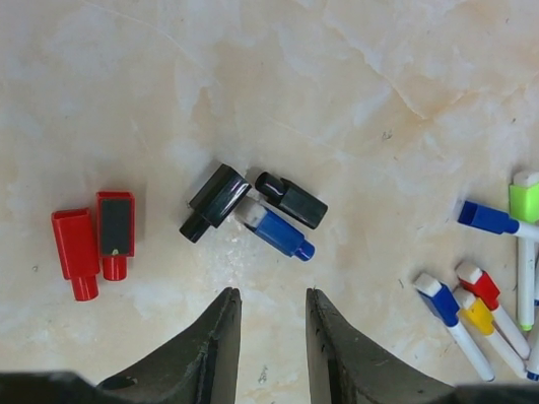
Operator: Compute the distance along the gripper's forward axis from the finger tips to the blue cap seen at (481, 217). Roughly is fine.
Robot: 8cm
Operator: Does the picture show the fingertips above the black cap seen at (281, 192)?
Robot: no
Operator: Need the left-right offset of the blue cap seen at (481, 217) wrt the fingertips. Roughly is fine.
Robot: 11cm to the right
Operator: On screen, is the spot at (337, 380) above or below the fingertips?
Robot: below
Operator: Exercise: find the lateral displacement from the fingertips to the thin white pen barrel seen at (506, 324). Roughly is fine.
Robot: 15cm to the right
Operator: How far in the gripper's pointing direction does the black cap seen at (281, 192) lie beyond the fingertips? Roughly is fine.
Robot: 6cm
